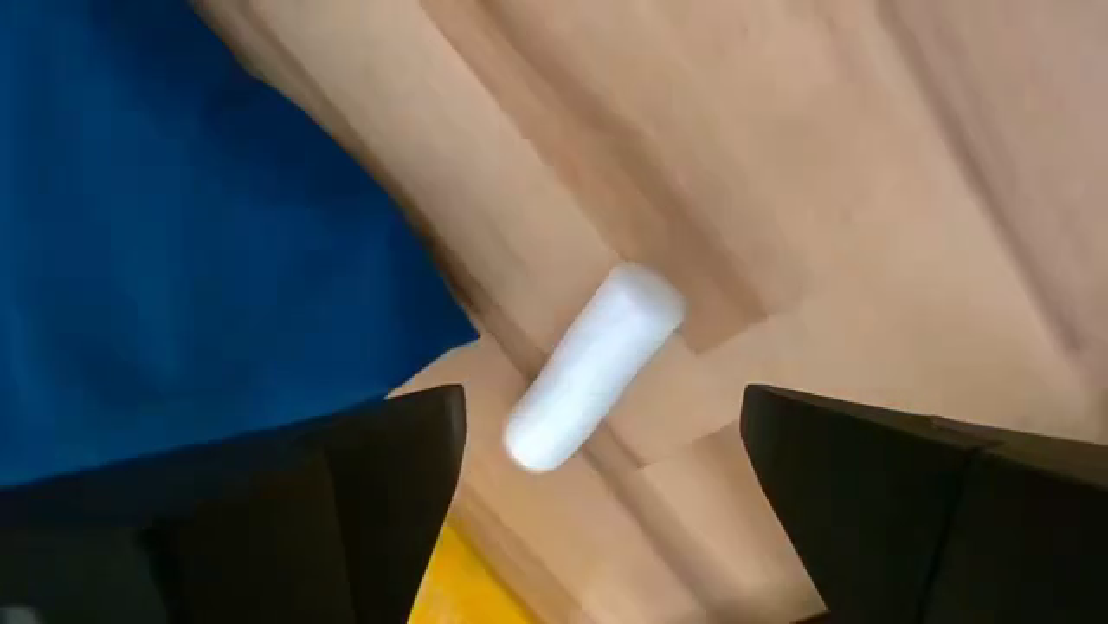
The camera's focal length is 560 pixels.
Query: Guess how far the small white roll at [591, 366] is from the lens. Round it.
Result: Somewhere near 0.17 m.
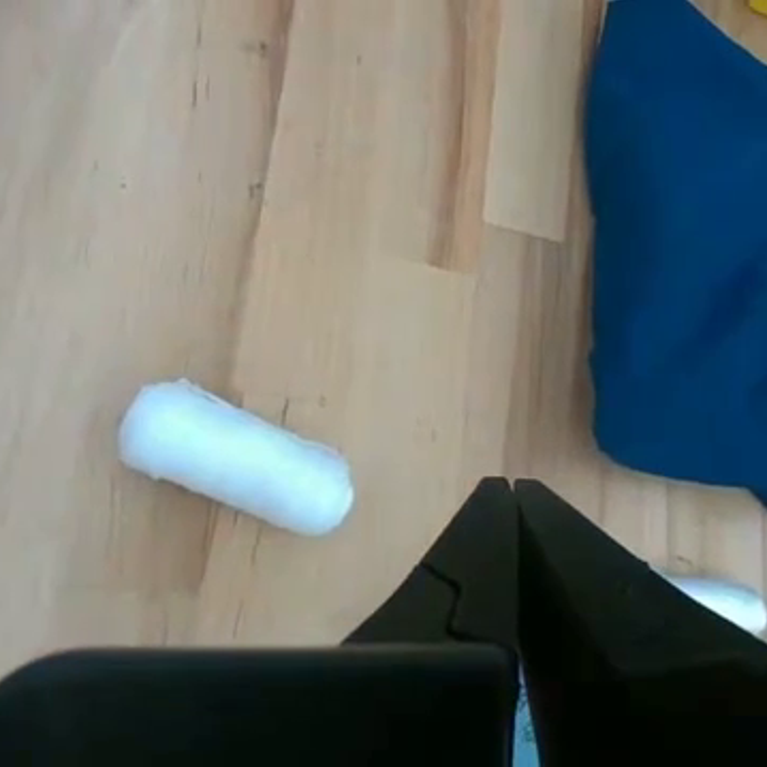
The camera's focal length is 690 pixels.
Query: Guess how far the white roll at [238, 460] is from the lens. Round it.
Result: Somewhere near 0.23 m.
